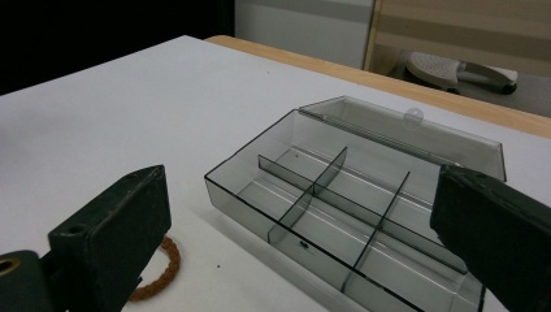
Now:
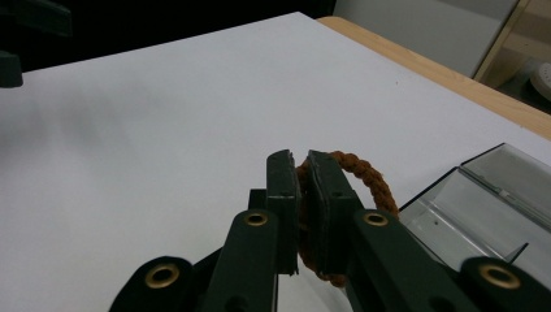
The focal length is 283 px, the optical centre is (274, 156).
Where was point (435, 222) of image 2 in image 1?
[296, 156]
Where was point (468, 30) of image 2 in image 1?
[347, 34]
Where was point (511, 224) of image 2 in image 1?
[335, 137]
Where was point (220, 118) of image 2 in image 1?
[118, 126]
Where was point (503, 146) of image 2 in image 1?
[344, 98]
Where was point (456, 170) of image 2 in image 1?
[296, 112]
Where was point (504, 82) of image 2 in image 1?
[391, 71]
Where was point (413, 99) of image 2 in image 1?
[282, 81]
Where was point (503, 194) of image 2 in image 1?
[323, 117]
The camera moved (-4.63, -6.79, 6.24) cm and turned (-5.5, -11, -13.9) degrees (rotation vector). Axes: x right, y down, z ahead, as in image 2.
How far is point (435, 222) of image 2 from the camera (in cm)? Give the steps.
Match in image 1: (296, 156)
Lens distortion: small
With the camera's turn undone = (296, 156) rotated by (5.5, 11, 13.9) degrees = (355, 141)
Parallax in y = 141 − 222 = -81 px
Pixels from centre = 141 − 156 = -15 px
Depth = (focal length × move down − pixels from centre × move ahead) ÷ parallax = (283 × (-6.79) − (-15) × 6.24) ÷ (-81) = (-1921.57 − (-93.6)) ÷ (-81) = -1827.97 ÷ (-81) = 22.6 cm
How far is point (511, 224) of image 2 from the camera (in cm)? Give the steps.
Match in image 1: (335, 137)
Lens distortion: small
With the camera's turn undone = (335, 137) rotated by (5.5, 11, 13.9) degrees = (402, 131)
Parallax in x = 402 − 511 = -109 px
Pixels from centre = 402 − 274 = 128 px
Depth = (focal length × move right − pixels from centre × move ahead) ÷ parallax = (283 × (-4.63) − 128 × 6.24) ÷ (-109) = (-1310.29 − 798.72) ÷ (-109) = -2109.01 ÷ (-109) = 19.3 cm
